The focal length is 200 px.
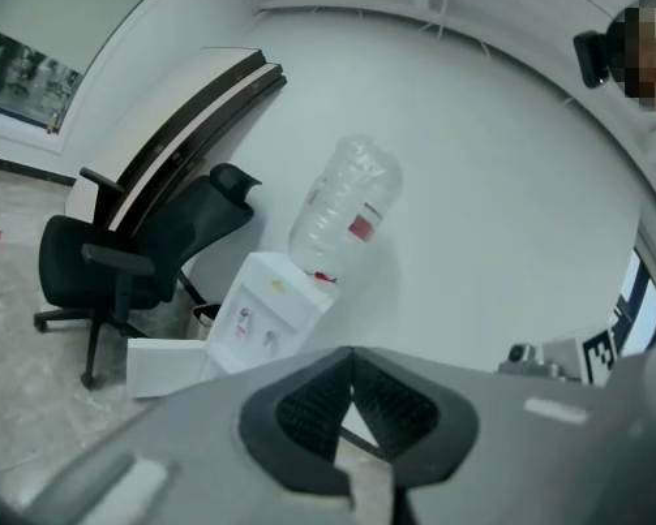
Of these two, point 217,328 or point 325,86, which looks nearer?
point 217,328

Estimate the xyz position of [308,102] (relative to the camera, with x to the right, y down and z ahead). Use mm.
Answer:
(-135, -987, 992)

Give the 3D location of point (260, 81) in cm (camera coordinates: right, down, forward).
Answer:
(-43.1, -108.8, 88.8)

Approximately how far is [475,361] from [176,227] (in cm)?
157.4

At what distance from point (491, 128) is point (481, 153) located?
19.0 centimetres

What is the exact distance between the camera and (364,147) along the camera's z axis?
51.7cm

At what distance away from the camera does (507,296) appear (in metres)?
0.732

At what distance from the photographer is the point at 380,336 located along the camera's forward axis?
0.909 metres

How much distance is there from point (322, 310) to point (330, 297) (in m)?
0.093

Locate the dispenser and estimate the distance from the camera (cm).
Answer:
[262, 313], 58.7 cm

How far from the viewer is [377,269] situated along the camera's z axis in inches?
35.74

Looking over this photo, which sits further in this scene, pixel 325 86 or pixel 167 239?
pixel 325 86

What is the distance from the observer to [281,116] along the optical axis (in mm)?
1041

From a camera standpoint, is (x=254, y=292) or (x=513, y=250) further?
(x=513, y=250)

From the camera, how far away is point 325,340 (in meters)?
0.983

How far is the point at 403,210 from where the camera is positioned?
34.33 inches

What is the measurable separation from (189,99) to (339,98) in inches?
33.48

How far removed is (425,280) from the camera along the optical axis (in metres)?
0.849
